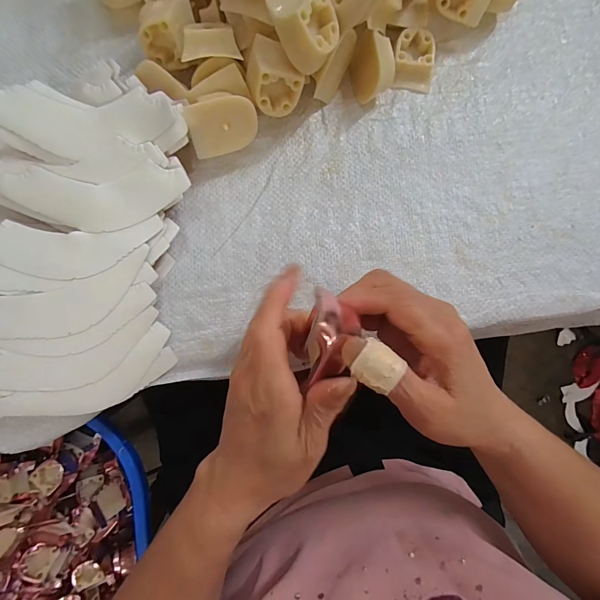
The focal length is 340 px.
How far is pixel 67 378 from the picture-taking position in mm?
236

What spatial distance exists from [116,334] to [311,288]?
146 millimetres

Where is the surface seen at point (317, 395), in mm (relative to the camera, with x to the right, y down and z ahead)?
(9, 50, 179)

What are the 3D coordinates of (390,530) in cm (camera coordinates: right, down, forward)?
(6.3, 16.1, 23.9)

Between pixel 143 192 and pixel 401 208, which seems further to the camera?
pixel 401 208

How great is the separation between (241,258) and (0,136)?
0.168m

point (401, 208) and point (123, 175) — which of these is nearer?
point (123, 175)

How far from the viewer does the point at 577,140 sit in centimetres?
28.9

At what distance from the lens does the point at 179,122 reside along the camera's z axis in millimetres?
220

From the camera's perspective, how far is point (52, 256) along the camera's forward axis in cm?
22.5

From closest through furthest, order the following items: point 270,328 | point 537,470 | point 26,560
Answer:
point 270,328 < point 537,470 < point 26,560

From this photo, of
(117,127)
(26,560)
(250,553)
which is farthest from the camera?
(26,560)

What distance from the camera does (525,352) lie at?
1.019m

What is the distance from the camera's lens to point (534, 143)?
0.942 feet

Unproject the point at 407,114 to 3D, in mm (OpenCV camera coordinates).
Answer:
(87, -151, 282)

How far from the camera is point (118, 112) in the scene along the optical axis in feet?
0.717

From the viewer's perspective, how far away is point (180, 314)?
25.8cm

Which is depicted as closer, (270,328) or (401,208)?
(270,328)

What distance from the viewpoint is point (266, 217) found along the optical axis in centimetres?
26.9

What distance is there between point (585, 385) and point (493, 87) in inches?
41.92

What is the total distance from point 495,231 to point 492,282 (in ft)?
0.136

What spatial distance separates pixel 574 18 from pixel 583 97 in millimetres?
70

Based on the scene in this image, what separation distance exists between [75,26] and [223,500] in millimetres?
367
